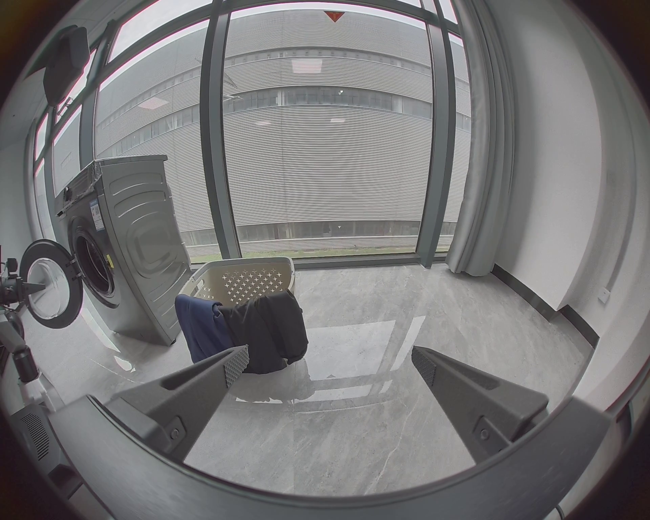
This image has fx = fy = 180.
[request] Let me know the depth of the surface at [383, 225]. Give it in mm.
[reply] 1291 mm
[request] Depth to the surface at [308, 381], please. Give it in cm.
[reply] 56.7 cm
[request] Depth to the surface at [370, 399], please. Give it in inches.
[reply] 19.5 in
